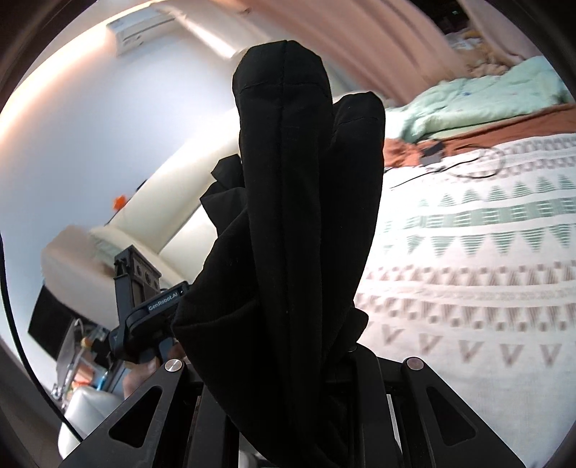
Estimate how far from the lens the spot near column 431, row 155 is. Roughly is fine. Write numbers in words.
Six hundred fifty-seven millimetres
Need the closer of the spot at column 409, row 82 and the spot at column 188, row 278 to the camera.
The spot at column 188, row 278
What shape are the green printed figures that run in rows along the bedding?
They are triangles.
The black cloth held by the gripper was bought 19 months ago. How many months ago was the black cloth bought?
19 months ago
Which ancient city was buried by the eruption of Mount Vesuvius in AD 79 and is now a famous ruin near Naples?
The city was Pompeii.
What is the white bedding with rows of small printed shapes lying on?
The white patterned bedding is lying on a bed.
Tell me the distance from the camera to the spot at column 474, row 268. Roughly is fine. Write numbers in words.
Three hundred thirty-two millimetres
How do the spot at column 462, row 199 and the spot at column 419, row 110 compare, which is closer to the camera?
The spot at column 462, row 199
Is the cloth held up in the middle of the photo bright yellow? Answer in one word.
No
